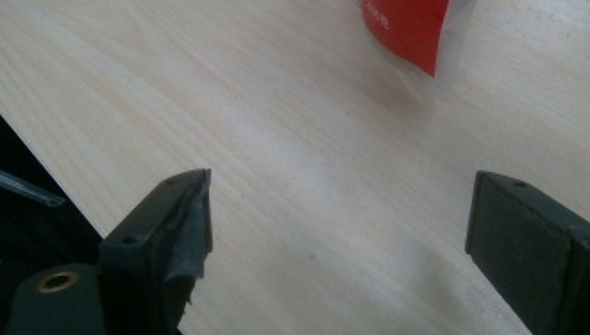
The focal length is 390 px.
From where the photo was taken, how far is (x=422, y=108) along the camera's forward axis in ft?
0.500

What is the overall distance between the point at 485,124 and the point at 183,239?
0.122 m

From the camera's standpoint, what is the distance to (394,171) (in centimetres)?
14.1

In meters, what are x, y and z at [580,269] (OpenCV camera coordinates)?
(0.048, 0.017, 0.063)

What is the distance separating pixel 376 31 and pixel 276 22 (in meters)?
0.052

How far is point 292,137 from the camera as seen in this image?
151 millimetres

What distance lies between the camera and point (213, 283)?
0.127m

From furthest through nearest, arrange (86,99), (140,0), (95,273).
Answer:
(140,0) → (86,99) → (95,273)

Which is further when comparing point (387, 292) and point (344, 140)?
point (344, 140)

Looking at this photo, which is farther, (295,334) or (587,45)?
(587,45)

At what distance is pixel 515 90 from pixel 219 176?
12.2 cm

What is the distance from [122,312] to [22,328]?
14mm

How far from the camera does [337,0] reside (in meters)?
0.184

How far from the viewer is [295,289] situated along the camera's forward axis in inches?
4.89

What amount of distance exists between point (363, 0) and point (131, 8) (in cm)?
11.8

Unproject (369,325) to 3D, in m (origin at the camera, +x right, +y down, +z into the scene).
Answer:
(0.023, 0.048, 0.117)

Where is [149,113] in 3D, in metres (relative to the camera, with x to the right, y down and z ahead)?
(-0.060, -0.022, 0.162)

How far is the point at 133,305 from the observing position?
2.46 inches

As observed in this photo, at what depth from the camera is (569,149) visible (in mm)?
139

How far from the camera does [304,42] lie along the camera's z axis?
173mm

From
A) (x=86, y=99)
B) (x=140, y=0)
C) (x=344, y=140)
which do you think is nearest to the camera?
(x=344, y=140)

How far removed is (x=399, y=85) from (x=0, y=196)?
225 mm

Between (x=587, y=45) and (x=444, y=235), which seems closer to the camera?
(x=444, y=235)
